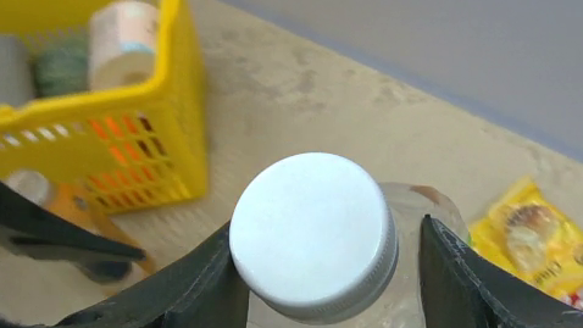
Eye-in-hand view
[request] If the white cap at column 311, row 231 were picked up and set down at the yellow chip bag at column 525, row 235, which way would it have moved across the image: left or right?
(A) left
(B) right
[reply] B
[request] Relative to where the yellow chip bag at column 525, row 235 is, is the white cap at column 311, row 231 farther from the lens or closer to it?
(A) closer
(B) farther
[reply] A
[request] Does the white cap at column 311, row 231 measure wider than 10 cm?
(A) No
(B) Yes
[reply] A
